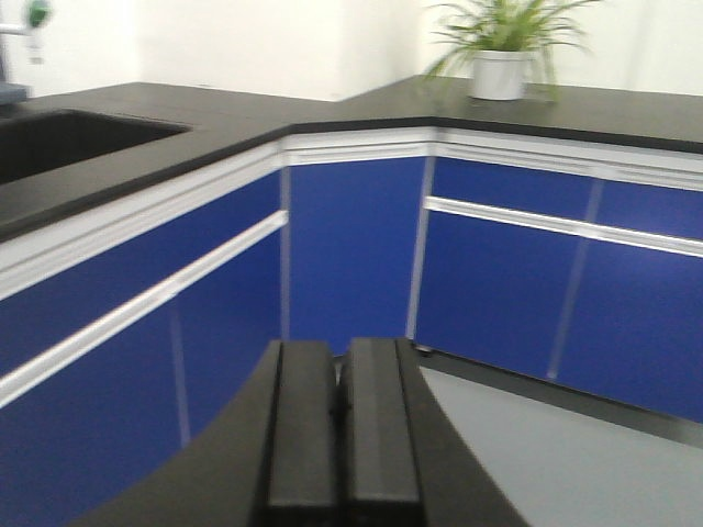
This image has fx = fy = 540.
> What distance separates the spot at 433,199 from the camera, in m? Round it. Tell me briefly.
The spot at 433,199 appears at a camera distance of 1.40 metres.
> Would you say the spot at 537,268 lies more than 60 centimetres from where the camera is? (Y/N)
Y
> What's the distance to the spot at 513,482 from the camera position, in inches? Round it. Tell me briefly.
Along the camera's viewing axis, the spot at 513,482 is 49 inches out.
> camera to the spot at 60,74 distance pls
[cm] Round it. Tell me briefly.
Measured from the camera, the spot at 60,74 is 145 centimetres away.
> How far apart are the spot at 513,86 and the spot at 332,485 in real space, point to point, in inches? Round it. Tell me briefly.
Measured point to point, the spot at 513,86 and the spot at 332,485 are 61 inches apart.
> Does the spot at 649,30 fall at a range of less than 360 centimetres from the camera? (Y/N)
Y
